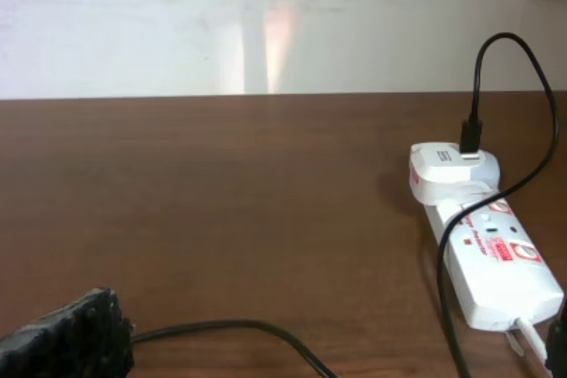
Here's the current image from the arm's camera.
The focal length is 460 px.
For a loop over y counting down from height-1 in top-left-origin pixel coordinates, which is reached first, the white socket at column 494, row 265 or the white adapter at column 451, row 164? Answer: the white socket
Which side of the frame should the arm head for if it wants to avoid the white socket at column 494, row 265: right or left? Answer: left
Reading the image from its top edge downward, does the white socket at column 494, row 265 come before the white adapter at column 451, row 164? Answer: no
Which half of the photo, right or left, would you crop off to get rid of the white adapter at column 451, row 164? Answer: right
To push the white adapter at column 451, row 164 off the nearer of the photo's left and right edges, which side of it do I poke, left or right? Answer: left
